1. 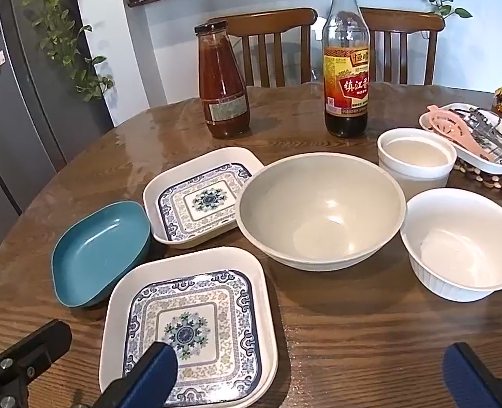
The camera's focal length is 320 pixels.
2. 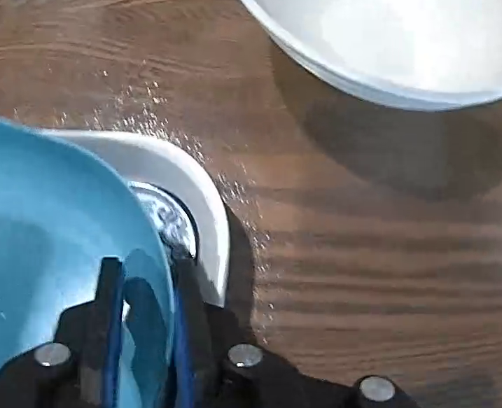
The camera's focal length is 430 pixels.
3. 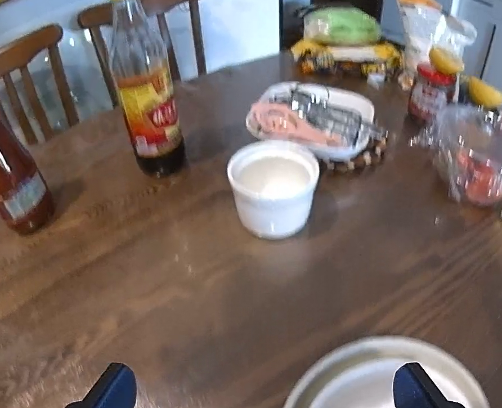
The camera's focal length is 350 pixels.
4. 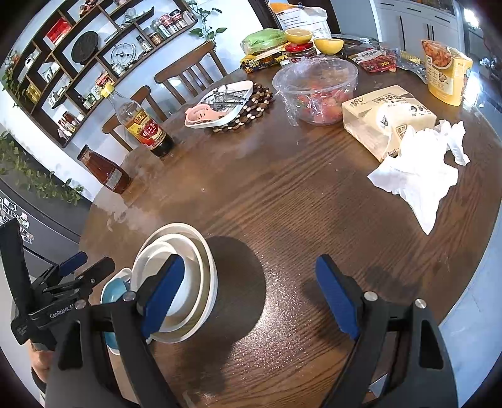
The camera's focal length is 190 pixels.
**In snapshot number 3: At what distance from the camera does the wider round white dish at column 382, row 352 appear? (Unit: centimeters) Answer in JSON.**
{"estimate_cm": 19.3}

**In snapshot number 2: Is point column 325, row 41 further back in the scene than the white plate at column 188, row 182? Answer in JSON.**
{"estimate": true}

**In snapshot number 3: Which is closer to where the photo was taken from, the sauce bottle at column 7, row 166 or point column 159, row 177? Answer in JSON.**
{"estimate": "sauce bottle at column 7, row 166"}

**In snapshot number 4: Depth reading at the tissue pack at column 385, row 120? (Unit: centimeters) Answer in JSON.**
{"estimate_cm": 16.8}

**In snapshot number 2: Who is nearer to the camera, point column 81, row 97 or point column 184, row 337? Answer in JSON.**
{"estimate": "point column 184, row 337"}

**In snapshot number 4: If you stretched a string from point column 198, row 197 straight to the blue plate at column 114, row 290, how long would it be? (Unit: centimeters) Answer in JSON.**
{"estimate_cm": 24.7}

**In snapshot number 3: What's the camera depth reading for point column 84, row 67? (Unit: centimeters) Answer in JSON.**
{"estimate_cm": 118.1}

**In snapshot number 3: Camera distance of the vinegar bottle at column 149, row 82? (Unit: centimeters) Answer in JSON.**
{"estimate_cm": 33.6}

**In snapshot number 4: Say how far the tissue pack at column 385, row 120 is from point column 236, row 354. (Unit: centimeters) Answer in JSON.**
{"estimate_cm": 31.6}

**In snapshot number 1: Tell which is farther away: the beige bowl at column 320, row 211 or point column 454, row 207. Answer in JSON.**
{"estimate": "beige bowl at column 320, row 211"}

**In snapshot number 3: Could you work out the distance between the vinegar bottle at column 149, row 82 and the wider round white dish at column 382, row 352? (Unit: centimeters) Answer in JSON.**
{"estimate_cm": 32.3}

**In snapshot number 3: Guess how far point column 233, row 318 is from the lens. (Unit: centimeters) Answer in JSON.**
{"estimate_cm": 28.0}

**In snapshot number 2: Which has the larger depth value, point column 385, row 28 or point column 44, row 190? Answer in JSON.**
{"estimate": "point column 385, row 28"}

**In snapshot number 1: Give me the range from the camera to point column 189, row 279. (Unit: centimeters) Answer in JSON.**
{"estimate_cm": 28.7}

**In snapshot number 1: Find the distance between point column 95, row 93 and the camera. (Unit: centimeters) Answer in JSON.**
{"estimate_cm": 127.6}

